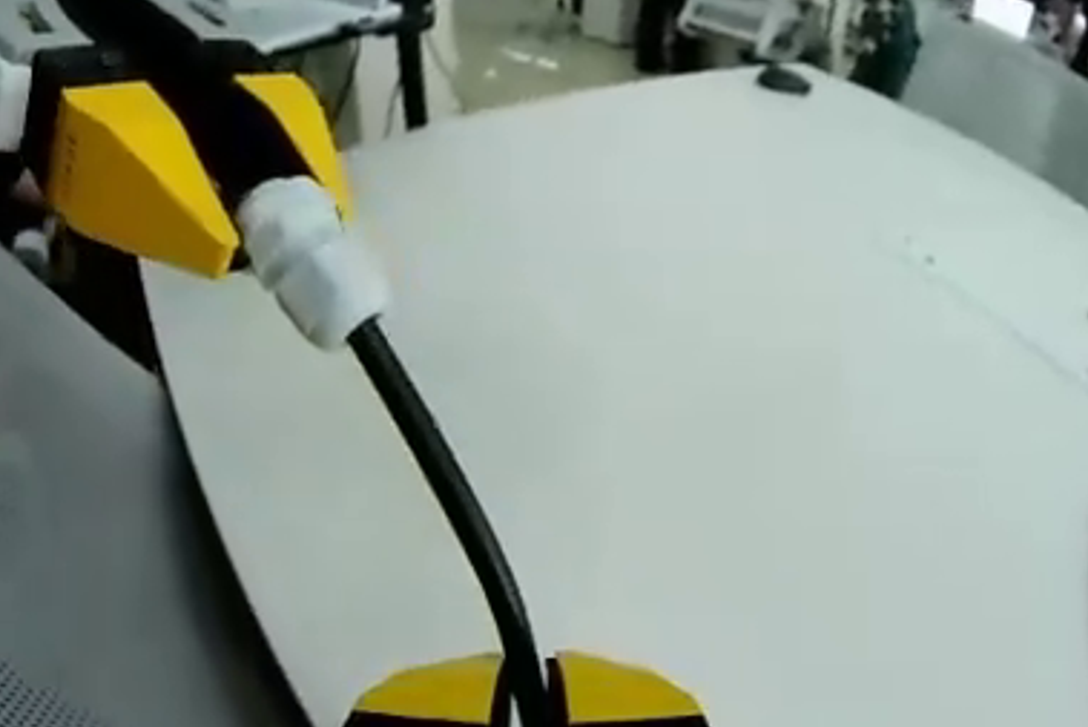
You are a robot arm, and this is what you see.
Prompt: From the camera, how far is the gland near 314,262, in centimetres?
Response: It's roughly 10.1 centimetres from the lens.

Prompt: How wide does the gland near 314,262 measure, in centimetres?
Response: Around 1.8 centimetres, I'd say.

